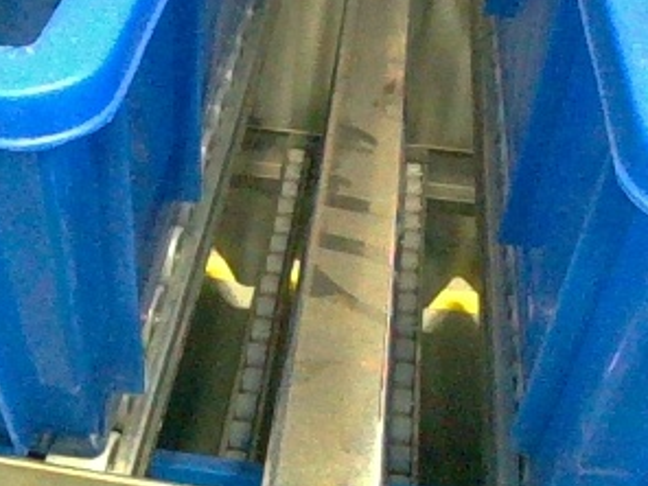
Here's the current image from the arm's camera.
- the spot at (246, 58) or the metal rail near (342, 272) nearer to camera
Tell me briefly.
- the metal rail near (342, 272)
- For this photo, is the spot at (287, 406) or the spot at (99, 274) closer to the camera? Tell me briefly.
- Going with the spot at (99, 274).
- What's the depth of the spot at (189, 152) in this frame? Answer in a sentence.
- That's 34.5 centimetres.
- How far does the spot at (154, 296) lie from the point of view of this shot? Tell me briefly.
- Close to 32.5 centimetres.
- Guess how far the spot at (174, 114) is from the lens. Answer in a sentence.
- That's 32.5 centimetres.
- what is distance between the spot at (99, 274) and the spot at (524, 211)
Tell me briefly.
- About 17.3 centimetres.
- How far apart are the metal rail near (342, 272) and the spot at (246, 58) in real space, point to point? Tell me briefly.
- Roughly 14.5 centimetres.
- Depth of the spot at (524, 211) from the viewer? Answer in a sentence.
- That's 34.2 centimetres.
